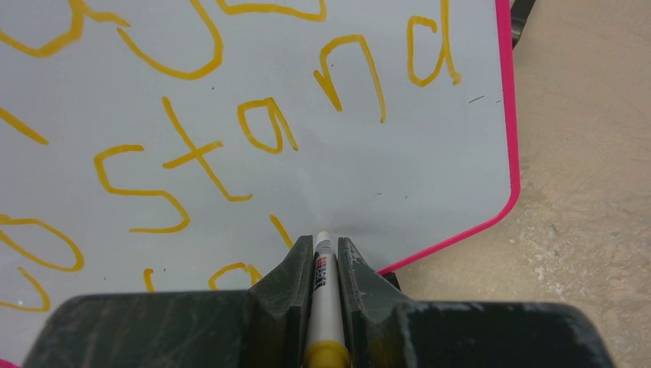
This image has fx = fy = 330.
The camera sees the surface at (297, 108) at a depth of 154 mm.
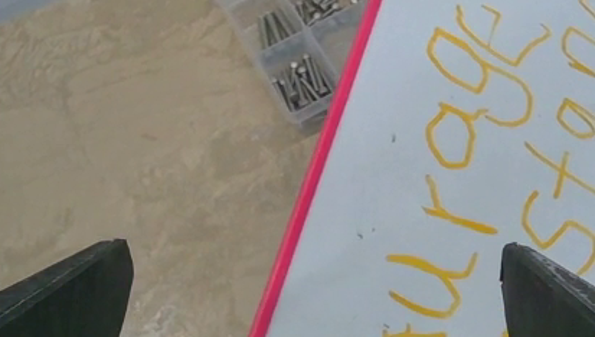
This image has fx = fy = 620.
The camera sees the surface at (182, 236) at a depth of 476 mm.
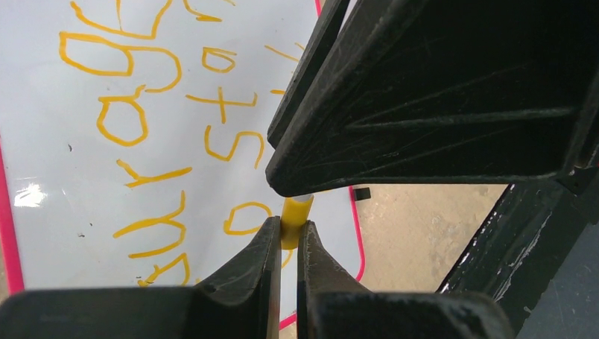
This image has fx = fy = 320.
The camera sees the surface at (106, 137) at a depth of 201 mm.
